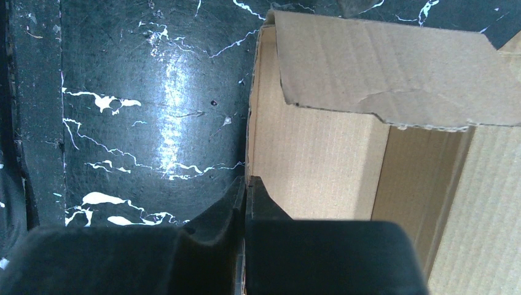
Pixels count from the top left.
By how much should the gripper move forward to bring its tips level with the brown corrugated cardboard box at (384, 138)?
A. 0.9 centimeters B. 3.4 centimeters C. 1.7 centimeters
B. 3.4 centimeters
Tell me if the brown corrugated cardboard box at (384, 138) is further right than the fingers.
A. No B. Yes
B. Yes
